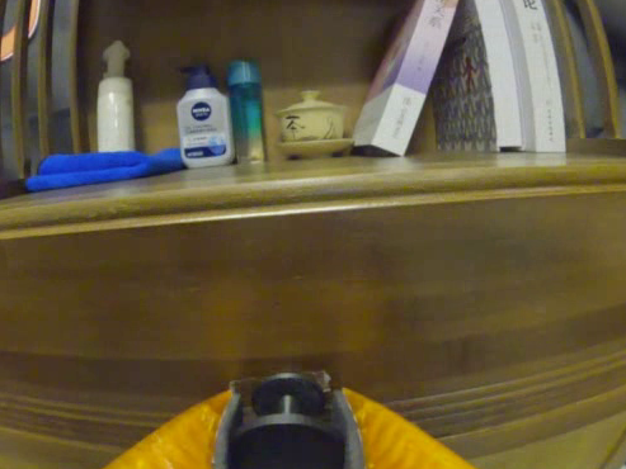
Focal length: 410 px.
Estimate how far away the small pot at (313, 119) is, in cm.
44.3
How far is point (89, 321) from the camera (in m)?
0.16
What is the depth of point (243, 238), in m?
0.15
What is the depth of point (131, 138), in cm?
45.1
